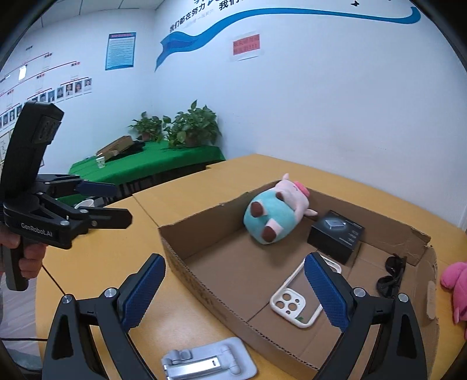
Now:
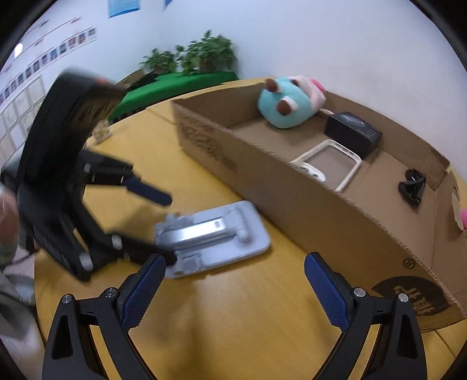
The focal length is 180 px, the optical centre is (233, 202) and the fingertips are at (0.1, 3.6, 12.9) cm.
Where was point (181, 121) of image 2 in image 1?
[169, 255]
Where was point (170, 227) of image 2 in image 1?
[174, 362]
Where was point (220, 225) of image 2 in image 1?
[216, 363]
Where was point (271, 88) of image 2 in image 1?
[257, 213]
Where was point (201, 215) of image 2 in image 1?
[199, 352]
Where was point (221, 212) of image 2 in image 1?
[215, 350]
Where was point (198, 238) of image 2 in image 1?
[199, 372]
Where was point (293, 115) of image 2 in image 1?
[277, 237]
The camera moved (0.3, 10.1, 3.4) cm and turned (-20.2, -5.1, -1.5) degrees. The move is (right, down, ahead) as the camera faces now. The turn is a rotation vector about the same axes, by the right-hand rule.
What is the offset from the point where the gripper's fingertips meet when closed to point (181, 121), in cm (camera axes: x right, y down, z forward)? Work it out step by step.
Match in image 1: (169, 255)
Lens distortion: too large to triangulate
Depth by eye ≈ 22.9 cm
Right of the camera ≈ -7.3 cm
Down from the camera ≈ -11.5 cm
Offset = (right, down, depth) - fingertips = (-7.3, -11.5, 22.9) - (0.1, 3.6, 12.9) = (-7.4, -15.1, 10.0) cm
Would closing now pinch that exact spot? no
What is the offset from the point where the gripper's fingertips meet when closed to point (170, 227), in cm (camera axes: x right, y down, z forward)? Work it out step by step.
Match in image 1: (174, 362)
Lens distortion: too large to triangulate
Depth by eye ≈ 16.9 cm
Right of the camera ≈ -6.3 cm
Down from the camera ≈ 2.4 cm
Offset = (right, down, depth) - fingertips = (-6.3, 2.4, 16.9) - (0.1, 3.6, 12.9) = (-6.4, -1.2, 4.0) cm
Would closing now pinch that exact spot? no
